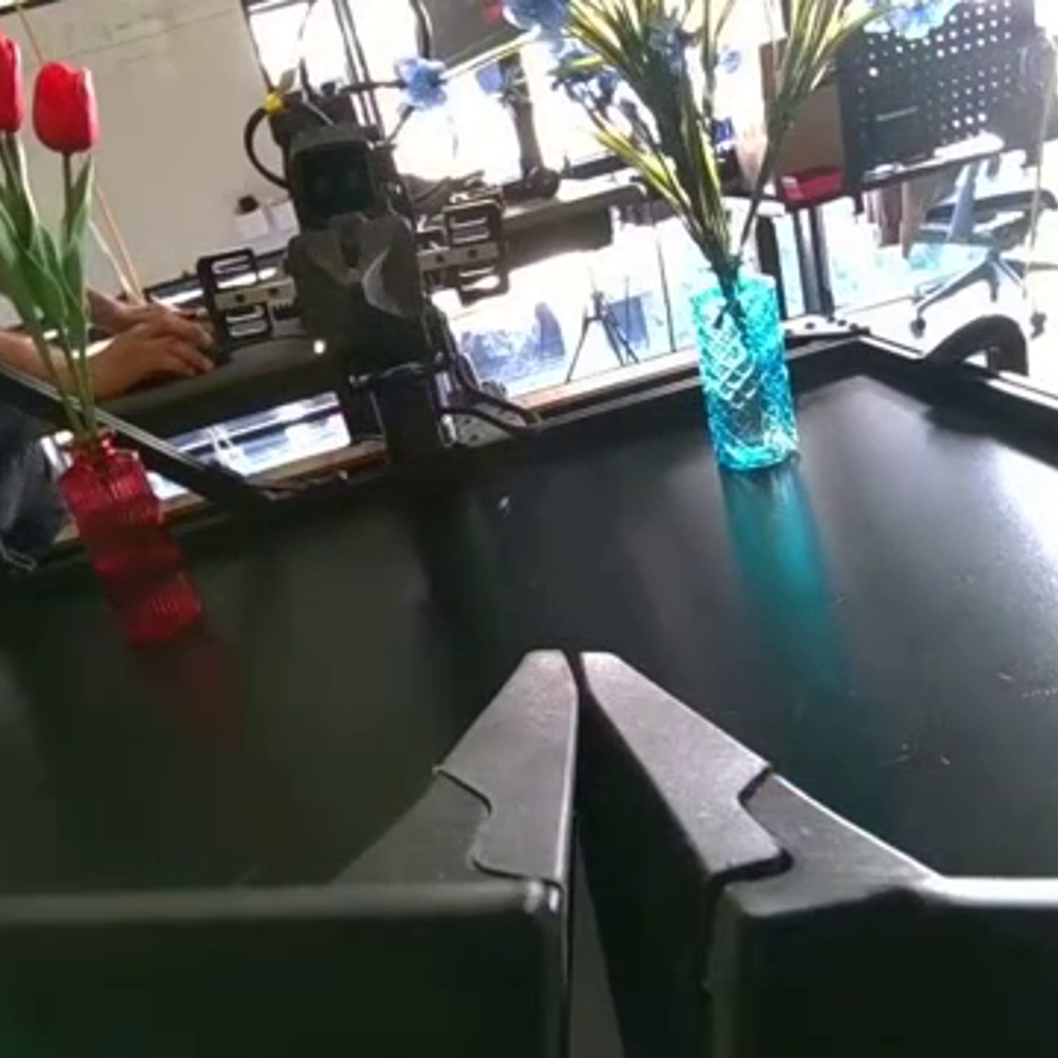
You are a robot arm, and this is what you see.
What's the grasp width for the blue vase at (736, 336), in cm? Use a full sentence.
The width across the blue vase at (736, 336) works out to 5 centimetres.

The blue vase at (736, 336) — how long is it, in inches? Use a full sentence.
The estimated length of the blue vase at (736, 336) is 4 inches.

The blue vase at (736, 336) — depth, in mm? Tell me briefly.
The blue vase at (736, 336) sits 598 millimetres from the camera.

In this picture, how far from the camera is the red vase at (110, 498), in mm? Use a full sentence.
From where the picture was taken, the red vase at (110, 498) is about 594 millimetres away.

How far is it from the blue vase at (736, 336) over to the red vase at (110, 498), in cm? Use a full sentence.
In the real scene, the blue vase at (736, 336) and the red vase at (110, 498) are separated by 40 centimetres, point to point.

